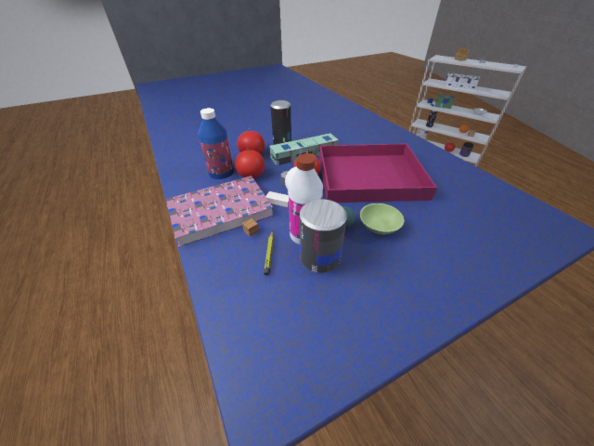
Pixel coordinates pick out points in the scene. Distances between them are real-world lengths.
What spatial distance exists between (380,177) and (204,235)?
0.44 meters

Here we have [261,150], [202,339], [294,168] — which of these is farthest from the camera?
[261,150]

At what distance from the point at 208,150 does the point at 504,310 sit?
157.2 centimetres

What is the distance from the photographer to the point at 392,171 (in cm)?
70.9

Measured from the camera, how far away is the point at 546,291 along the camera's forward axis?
1.46 meters

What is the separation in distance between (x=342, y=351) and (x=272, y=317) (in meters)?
0.11

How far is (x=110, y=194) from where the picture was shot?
213.6 centimetres

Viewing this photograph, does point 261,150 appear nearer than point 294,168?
No

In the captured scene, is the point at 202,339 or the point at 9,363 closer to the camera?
the point at 202,339

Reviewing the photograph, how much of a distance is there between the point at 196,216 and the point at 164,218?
1.54m

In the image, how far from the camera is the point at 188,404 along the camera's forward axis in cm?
109.4

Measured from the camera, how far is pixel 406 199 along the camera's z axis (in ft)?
2.03

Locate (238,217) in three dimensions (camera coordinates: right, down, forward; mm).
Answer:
(-119, -10, 552)

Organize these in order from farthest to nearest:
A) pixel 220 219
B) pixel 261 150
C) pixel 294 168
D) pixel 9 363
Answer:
pixel 9 363 → pixel 261 150 → pixel 294 168 → pixel 220 219

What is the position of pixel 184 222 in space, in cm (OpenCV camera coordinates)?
(-22.4, -0.1, 54.3)

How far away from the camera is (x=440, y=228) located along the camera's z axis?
55.7cm

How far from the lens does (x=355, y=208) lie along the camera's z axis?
0.61 m

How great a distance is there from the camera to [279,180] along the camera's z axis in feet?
2.26

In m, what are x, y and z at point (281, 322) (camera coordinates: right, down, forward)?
(-0.023, 0.150, 0.412)

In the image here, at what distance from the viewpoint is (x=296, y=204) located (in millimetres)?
466

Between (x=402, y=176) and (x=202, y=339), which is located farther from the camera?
(x=402, y=176)

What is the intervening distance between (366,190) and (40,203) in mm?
2544

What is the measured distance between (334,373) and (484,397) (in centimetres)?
113.8
